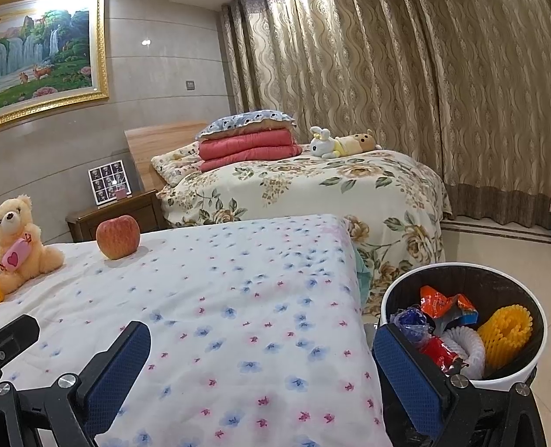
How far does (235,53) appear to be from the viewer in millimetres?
2253

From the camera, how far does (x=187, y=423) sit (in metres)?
0.133

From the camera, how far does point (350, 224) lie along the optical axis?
3.031 ft

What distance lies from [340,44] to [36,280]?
90.00 inches

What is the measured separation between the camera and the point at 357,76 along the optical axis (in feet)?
5.848

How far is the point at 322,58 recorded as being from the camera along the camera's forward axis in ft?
6.133

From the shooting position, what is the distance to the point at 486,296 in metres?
0.266

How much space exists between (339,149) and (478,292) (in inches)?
47.55

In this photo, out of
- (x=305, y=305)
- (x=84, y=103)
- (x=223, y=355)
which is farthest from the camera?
(x=84, y=103)

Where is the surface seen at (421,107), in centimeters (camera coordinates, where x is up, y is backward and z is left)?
(85.8, -161.4, -106.0)

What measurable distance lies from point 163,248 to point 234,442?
40.9 cm

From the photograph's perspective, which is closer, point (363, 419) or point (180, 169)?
point (363, 419)

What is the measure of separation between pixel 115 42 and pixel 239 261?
2143 millimetres

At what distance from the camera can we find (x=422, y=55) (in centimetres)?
142.1

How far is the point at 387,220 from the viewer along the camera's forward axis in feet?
2.782

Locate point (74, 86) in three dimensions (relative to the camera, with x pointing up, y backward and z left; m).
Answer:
(0.971, -1.255, 1.316)

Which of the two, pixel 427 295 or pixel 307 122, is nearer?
pixel 427 295
